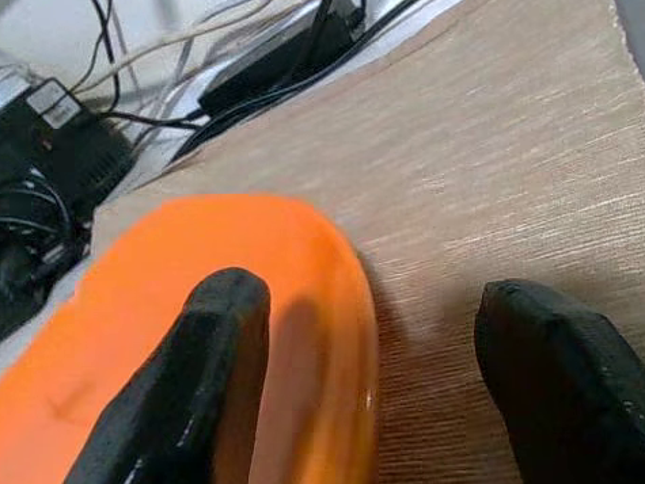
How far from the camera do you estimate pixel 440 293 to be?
141 millimetres

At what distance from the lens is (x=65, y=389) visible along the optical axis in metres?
0.22

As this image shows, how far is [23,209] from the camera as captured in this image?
17.47 inches

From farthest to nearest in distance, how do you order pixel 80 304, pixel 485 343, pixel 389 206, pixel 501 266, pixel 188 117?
pixel 188 117, pixel 80 304, pixel 389 206, pixel 501 266, pixel 485 343

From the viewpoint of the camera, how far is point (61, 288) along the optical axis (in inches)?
15.82

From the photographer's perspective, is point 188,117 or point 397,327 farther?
point 188,117

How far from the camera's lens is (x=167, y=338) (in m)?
0.07

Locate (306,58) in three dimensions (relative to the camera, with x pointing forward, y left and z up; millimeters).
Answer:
(392, 11, 132)

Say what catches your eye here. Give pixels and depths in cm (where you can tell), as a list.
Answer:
- plate (106,382)
- mat (499,152): 17.4 cm

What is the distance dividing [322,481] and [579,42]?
0.17 meters

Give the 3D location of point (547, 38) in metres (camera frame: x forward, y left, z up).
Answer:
(0.211, -0.089, 0.080)

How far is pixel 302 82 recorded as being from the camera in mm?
395

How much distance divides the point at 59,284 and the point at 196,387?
39.0 cm

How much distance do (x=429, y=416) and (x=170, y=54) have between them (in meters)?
0.46

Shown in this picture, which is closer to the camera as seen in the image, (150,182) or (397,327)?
(397,327)

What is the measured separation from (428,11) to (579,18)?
0.17m

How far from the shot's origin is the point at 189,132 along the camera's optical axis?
49.0 cm

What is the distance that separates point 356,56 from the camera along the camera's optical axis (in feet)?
1.25
